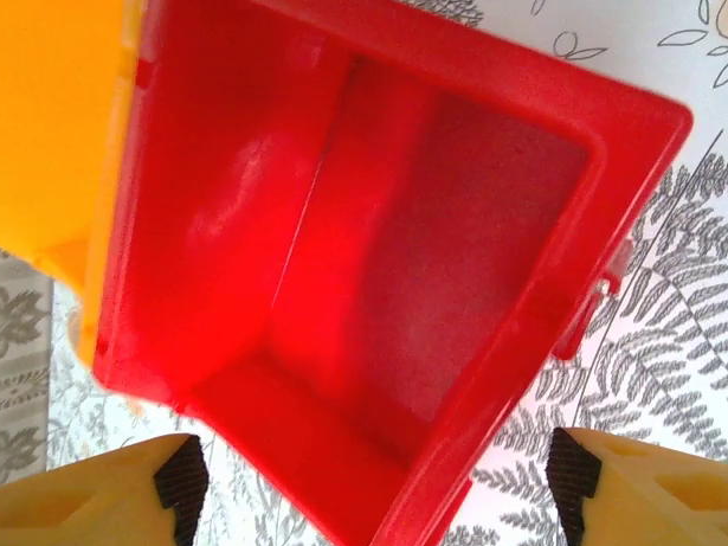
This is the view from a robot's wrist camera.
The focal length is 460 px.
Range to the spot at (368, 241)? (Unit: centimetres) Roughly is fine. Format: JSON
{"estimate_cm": 18}
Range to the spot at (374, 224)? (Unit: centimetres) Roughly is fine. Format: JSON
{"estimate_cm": 18}
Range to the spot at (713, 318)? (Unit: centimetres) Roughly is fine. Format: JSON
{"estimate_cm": 13}
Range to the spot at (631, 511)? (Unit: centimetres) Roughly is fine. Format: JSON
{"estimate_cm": 6}
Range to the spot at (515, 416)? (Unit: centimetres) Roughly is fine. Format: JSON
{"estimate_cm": 16}
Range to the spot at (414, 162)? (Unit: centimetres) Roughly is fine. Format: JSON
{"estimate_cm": 17}
